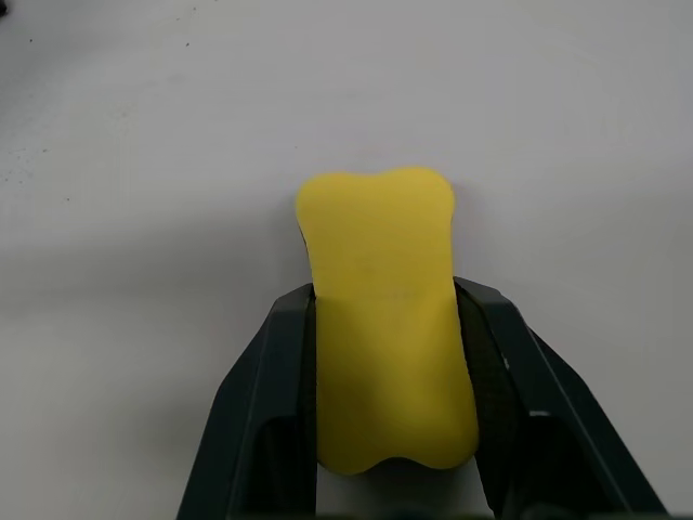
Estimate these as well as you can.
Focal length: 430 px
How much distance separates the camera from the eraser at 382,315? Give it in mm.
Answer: 87
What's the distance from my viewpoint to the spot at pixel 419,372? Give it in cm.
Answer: 8.2
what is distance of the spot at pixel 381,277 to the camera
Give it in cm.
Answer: 8.9
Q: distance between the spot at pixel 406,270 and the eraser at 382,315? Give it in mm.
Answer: 11
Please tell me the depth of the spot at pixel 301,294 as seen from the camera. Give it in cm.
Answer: 8.9
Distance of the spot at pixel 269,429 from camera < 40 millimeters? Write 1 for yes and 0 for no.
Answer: 0
